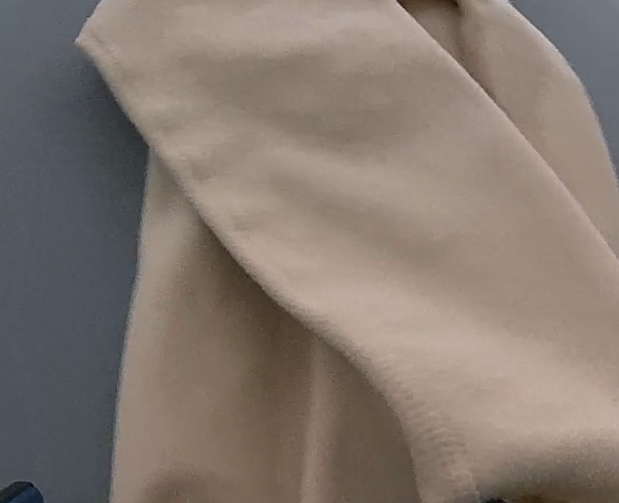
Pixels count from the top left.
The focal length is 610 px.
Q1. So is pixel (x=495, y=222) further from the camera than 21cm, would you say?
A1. no

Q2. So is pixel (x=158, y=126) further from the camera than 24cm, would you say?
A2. no

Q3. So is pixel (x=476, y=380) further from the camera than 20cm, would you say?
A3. no

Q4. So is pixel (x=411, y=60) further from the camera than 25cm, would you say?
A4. no

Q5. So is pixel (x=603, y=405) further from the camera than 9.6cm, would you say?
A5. yes

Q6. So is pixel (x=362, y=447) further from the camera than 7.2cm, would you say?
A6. yes

